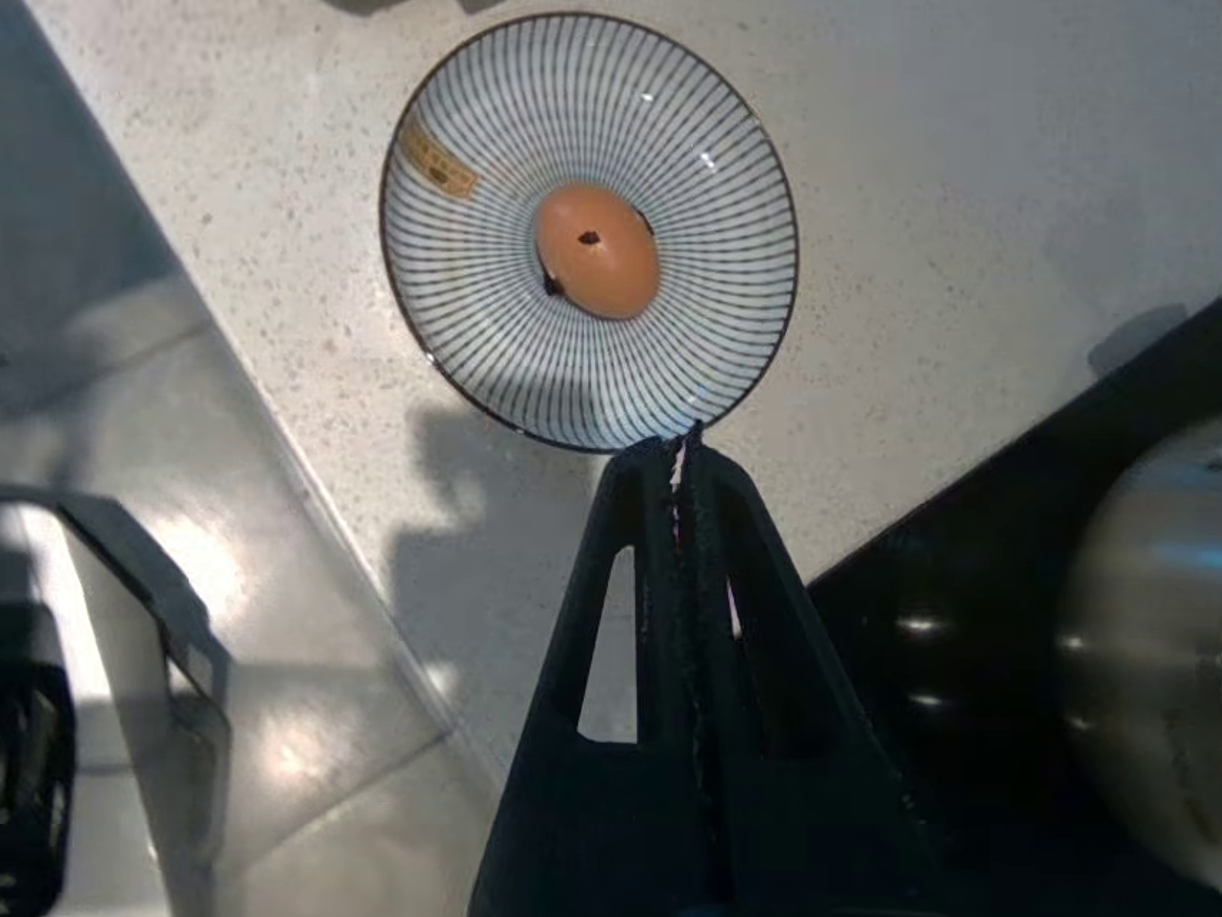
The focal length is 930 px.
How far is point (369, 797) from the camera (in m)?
1.19
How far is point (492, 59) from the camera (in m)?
0.37
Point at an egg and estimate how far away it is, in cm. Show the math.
Position in the image: (594, 238)
Endpoints: (545, 198), (650, 302)
Span in the image = √((650 - 545)² + (302 - 198)²) = 148 px
Actual span ≈ 5.8 cm
Distance from the camera = focal length · actual span / span in the image = 930 · 5.8 / 148 = 36.4 cm
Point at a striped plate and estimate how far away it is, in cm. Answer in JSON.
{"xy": [568, 102], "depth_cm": 39.3}
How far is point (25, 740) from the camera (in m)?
0.86
